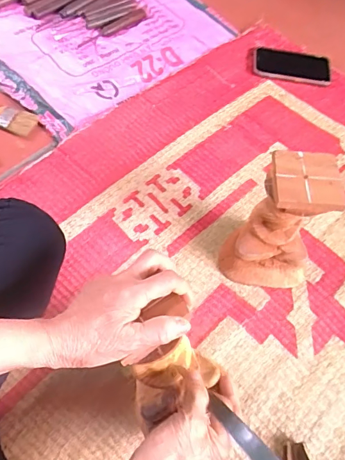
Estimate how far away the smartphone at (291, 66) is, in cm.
81.3
